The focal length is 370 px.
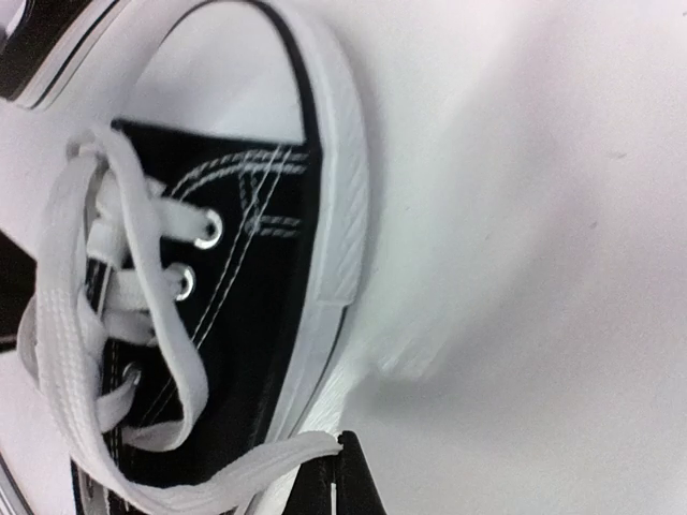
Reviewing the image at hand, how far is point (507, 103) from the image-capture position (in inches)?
3.88

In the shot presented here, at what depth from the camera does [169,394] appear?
84 mm

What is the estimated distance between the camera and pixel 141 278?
74 mm

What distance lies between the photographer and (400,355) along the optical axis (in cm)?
10.2

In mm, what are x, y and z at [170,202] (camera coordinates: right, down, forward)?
(-39, -13, 80)

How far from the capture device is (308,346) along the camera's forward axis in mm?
92

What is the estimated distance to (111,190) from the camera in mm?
75

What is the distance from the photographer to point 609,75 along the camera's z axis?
0.088 meters

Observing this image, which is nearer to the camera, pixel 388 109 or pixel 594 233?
pixel 594 233

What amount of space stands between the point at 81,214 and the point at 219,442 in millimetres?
66

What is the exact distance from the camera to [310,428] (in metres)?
0.108

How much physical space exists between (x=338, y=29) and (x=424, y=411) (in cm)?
13.2

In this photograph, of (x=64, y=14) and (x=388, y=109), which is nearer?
(x=388, y=109)

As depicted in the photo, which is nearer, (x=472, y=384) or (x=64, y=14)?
(x=472, y=384)

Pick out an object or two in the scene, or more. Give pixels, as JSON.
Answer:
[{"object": "lace", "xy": [247, 464]}]

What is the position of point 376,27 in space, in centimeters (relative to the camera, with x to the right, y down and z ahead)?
(1.4, -8.3, 11.5)

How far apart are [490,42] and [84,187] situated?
126mm
